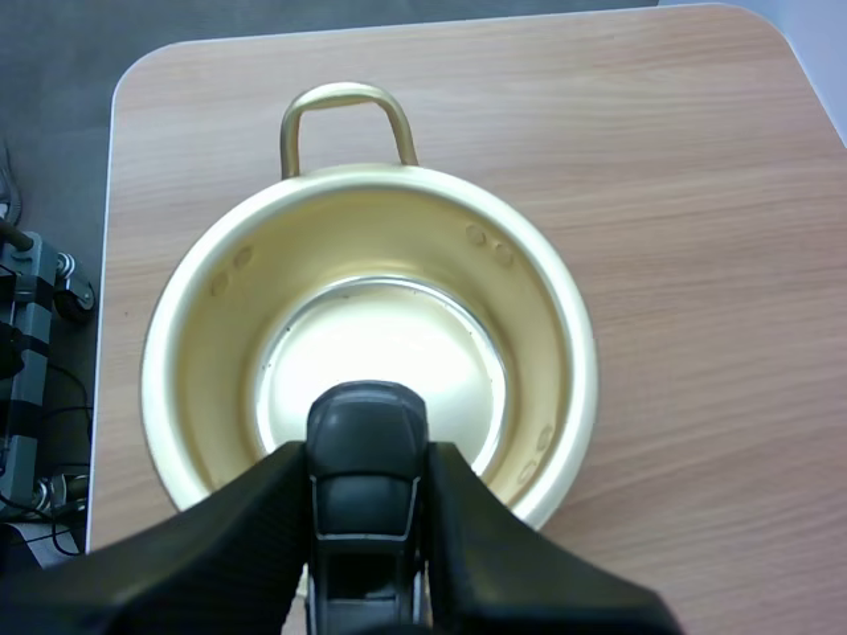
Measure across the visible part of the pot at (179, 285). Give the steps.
Actual span ≈ 16.1 cm
Edges: (164, 290), (587, 312)
Apparent span = sqrt((587 - 164)^2 + (312 - 290)^2) = 424 px
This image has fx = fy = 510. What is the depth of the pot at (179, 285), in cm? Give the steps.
Depth = focal length * actual span / apparent span = 510 * 16.1 / 424 = 19.4 cm
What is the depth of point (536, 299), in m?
0.21
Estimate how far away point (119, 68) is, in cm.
125.1
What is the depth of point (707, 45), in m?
0.35
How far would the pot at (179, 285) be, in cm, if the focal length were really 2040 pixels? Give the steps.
Depth = focal length * actual span / apparent span = 2040 * 16.1 / 424 = 77.5 cm
